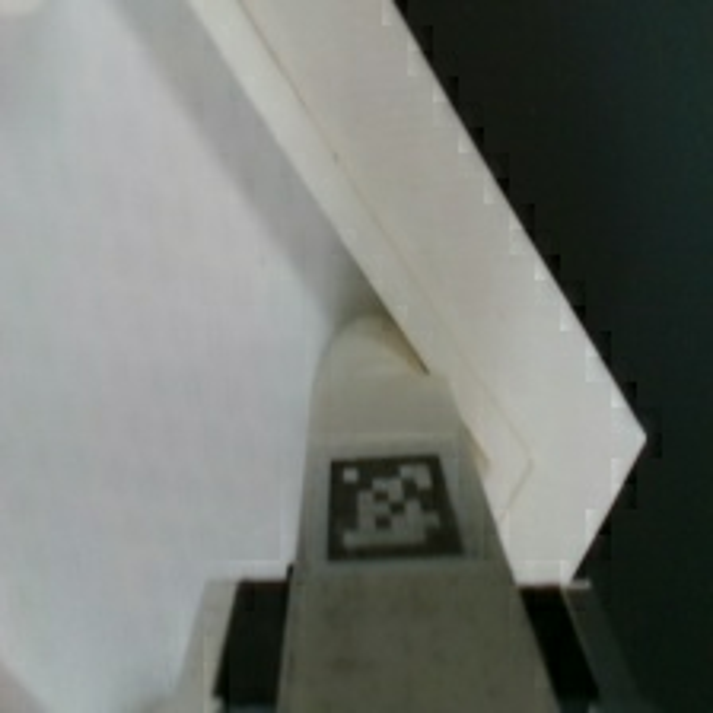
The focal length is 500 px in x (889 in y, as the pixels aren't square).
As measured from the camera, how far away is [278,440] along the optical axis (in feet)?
0.460

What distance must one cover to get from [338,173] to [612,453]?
0.074 m

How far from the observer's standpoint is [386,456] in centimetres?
8.1

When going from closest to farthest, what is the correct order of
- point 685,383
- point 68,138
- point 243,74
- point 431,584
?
1. point 431,584
2. point 243,74
3. point 68,138
4. point 685,383

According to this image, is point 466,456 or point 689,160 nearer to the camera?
point 466,456

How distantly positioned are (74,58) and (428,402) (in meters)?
0.098

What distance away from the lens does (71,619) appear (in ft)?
0.479

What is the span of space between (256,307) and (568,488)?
3.25 inches

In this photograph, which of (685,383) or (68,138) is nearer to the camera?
(68,138)

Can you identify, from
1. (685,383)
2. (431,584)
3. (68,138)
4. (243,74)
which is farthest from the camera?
(685,383)

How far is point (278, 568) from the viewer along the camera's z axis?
0.146 metres

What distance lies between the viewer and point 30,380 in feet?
0.440

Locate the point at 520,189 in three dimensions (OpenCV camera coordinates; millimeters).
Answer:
(43, -25, 136)

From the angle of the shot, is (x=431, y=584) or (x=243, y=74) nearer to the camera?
(x=431, y=584)

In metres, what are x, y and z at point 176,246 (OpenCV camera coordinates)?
(-0.048, -0.015, 0.131)

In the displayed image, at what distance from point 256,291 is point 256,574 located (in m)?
0.047

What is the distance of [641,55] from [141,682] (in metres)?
0.172

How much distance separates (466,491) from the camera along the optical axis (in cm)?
7.5

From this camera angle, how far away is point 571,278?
0.463ft

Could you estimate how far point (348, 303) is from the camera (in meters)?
0.135

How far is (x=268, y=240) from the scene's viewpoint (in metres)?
0.131

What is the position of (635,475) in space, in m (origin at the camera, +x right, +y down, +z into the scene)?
(0.082, 0.021, 0.152)

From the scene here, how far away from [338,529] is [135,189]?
0.289ft
